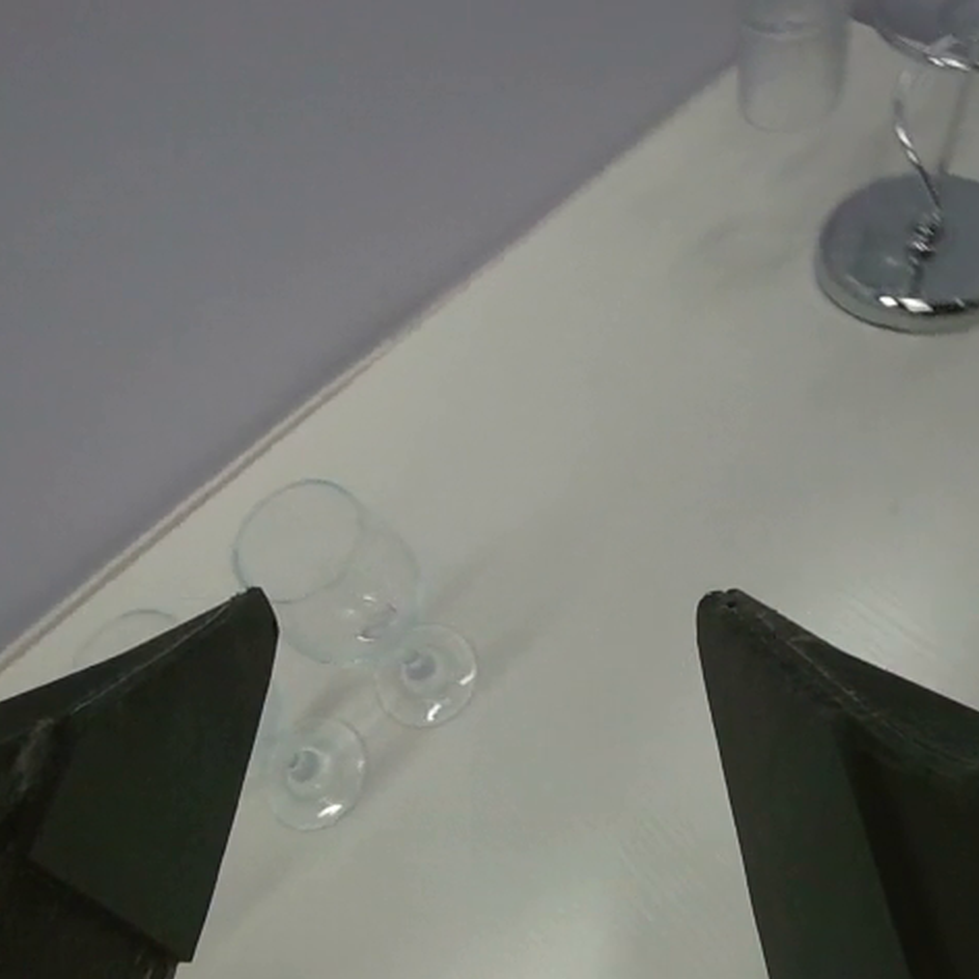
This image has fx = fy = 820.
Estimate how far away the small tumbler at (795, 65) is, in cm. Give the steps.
Real size ≈ 6.4 cm
Endpoints: (739, 65), (845, 65)
Size in pixels = 845 - 739 = 106 px
Depth = focal length · real size / size in pixels = 820 · 6.4 / 106 = 49.5 cm
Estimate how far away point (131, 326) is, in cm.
53.0
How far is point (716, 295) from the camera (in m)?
0.634
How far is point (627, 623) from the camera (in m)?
0.518
